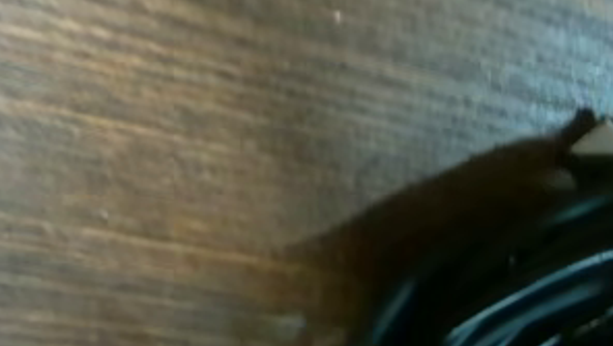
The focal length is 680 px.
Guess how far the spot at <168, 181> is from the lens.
approximately 87 mm

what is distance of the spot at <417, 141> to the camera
approximately 93 mm

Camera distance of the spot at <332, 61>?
approximately 86 mm

